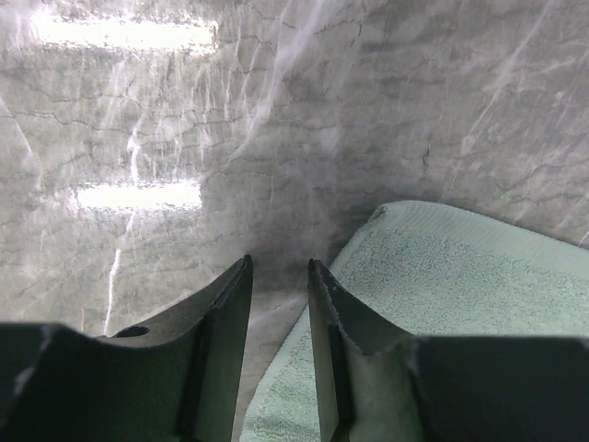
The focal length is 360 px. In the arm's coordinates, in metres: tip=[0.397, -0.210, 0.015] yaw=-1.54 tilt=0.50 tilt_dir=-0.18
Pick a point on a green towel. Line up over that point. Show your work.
Green towel: at (460, 277)
Spot straight below the gripper: (278, 261)
Gap right in the picture ≈ 0.083 m
Gap up in the picture ≈ -0.011 m
Picture right, in the arm's axes = (cos(yaw), sin(yaw)) = (cos(-1.54), sin(-1.54)) = (0.031, -1.000)
Picture up, in the arm's axes = (-sin(yaw), cos(yaw)) = (1.000, 0.031)
Move = gap right * picture right + gap up * picture up = 0.083 * (0.031, -1.000) + (-0.011) * (1.000, 0.031) = (-0.008, -0.083) m
Target = tip + move = (0.397, -0.210) + (-0.008, -0.083) = (0.389, -0.293) m
Length of the move = sqrt((-0.008)^2 + (-0.083)^2) = 0.083 m
Lined up to begin with (within 0.02 m)? 0.083 >= 0.02, so no
